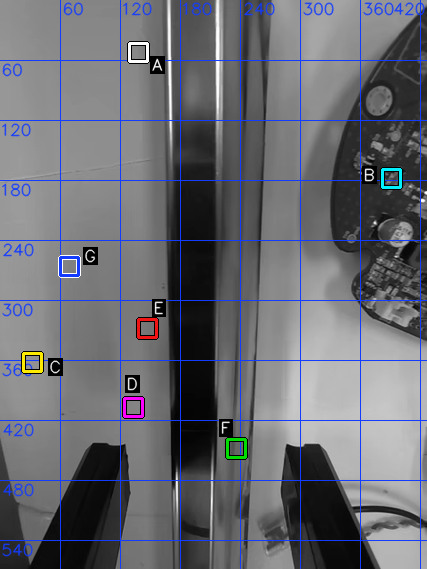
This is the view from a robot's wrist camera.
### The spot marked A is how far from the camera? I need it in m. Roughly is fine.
around 0.09 m

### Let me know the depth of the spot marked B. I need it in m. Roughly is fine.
around 0.08 m

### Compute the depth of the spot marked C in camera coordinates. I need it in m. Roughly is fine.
around 0.12 m

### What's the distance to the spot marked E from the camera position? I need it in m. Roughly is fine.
around 0.11 m

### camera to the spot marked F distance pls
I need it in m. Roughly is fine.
around 0.10 m

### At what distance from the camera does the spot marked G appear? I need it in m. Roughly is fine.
around 0.10 m

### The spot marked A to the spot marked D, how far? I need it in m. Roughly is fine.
around 0.10 m

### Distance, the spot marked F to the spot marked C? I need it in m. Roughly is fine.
around 0.07 m

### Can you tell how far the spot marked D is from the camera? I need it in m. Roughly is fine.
around 0.12 m

